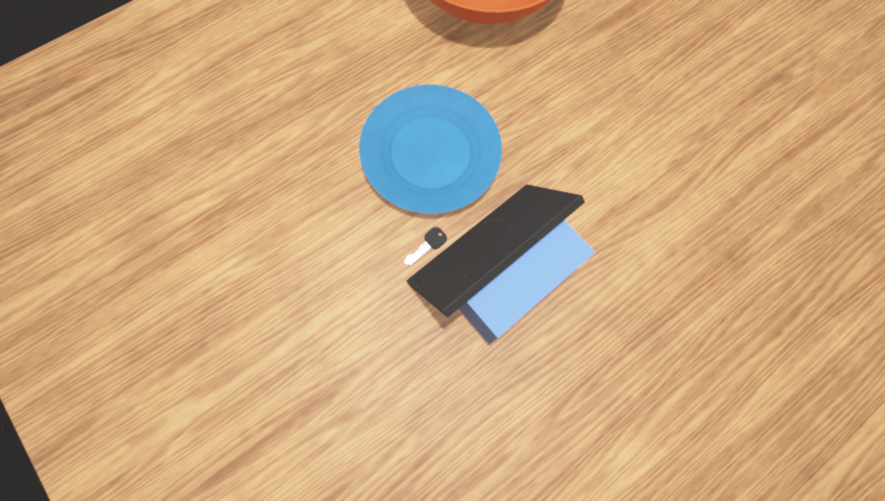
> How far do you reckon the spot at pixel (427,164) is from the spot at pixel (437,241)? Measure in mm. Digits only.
82
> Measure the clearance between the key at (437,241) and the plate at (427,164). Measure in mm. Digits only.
16
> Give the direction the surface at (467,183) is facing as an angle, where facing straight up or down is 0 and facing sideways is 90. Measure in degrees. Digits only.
23
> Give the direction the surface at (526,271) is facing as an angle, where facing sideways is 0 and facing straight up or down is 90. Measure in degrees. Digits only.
90
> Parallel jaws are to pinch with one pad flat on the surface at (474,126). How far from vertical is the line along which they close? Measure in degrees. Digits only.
23
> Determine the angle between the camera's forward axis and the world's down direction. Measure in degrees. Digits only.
16
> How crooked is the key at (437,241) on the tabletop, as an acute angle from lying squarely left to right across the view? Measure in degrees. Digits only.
42
